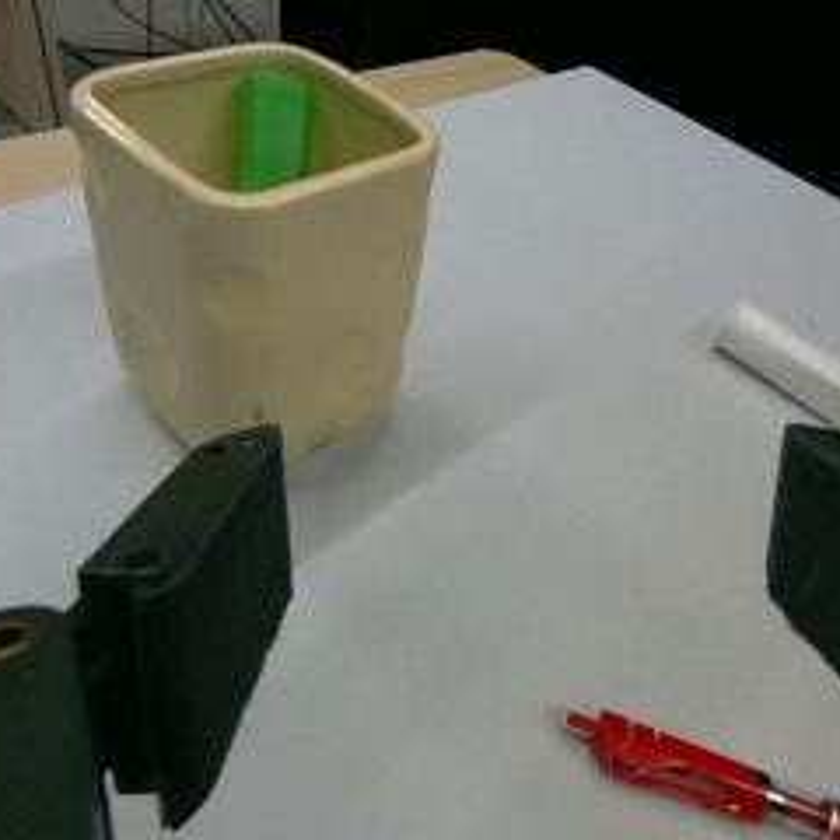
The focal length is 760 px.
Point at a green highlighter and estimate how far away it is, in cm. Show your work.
Pixel: (271, 145)
Opposite edges: (235, 130), (308, 134)
Size in the image = √((308 − 235)² + (134 − 130)²) = 73 px
Actual size ≈ 2.4 cm
Depth = focal length × actual size ÷ size in the image = 760 × 2.4 ÷ 73 = 25.0 cm
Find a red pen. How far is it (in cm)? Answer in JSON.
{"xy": [642, 754], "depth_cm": 21.2}
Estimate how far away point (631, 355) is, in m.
0.355
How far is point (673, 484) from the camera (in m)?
0.302
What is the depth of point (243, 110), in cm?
24.5
